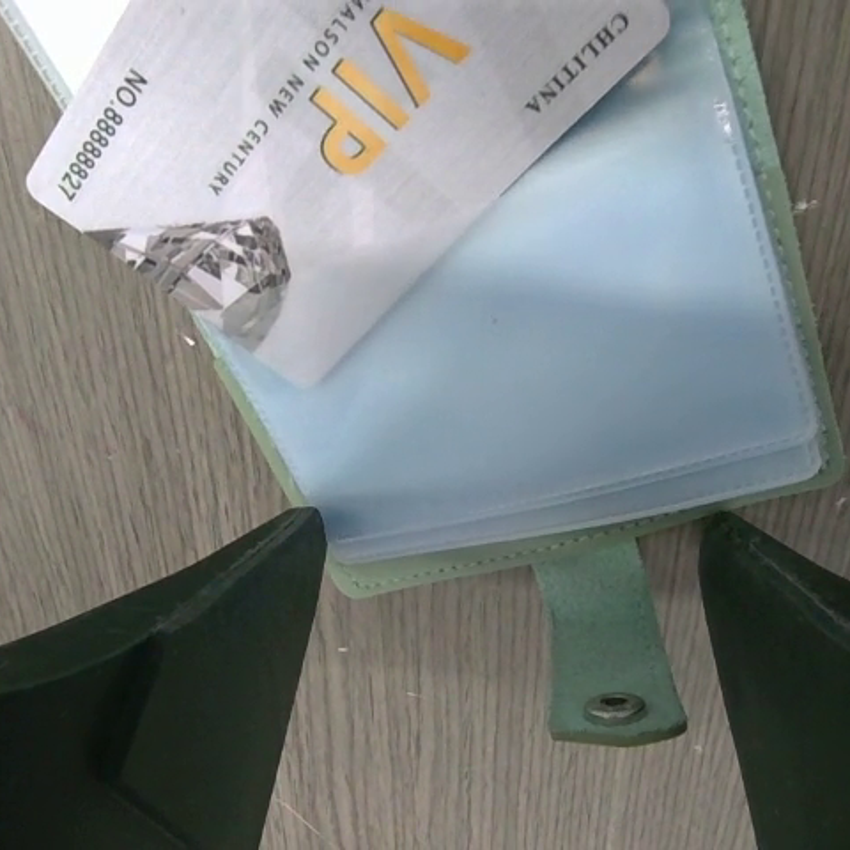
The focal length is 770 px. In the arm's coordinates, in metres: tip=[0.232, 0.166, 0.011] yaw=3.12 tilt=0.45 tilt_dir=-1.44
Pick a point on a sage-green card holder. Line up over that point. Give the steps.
Sage-green card holder: pixel (578, 399)
Where the gripper would land: (505, 527)
Error right in the picture ≈ 0.013 m
Error up in the picture ≈ 0.031 m
Picture right, in the arm's axes = (cos(yaw), sin(yaw)) = (cos(3.12), sin(3.12)) = (-1.000, 0.022)
Picture up, in the arm's axes = (-sin(yaw), cos(yaw)) = (-0.022, -1.000)
Move = error right × picture right + error up × picture up = 0.013 × (-1.000, 0.022) + 0.031 × (-0.022, -1.000) = (-0.014, -0.031) m
New position = tip + move = (0.232, 0.166) + (-0.014, -0.031) = (0.218, 0.135) m
Distance to move = √((-0.014)² + (-0.031)²) = 0.034 m
Lined up before the move (within 0.02 m)? 0.034 ≥ 0.02, so no
